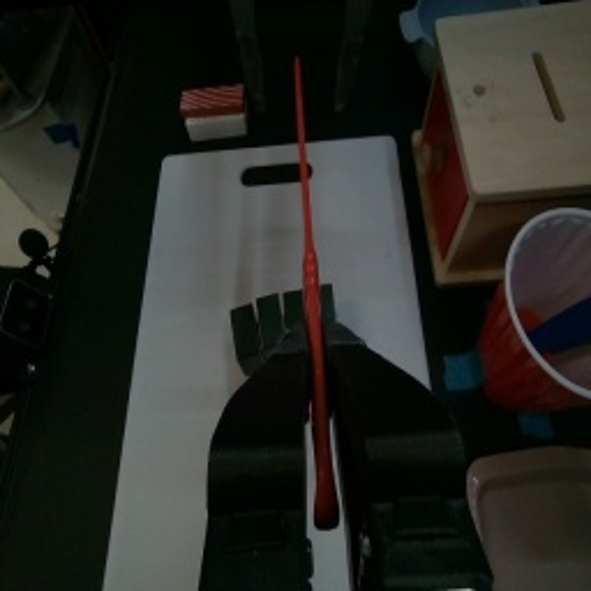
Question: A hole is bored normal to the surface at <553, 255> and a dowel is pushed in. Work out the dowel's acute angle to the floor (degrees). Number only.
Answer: 12

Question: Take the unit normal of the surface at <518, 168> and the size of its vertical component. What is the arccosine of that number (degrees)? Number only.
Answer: 4

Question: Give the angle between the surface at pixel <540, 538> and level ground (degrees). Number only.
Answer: 0

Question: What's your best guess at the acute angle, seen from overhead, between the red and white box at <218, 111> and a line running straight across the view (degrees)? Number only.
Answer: 1

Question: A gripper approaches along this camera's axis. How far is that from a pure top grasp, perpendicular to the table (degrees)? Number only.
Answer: 29

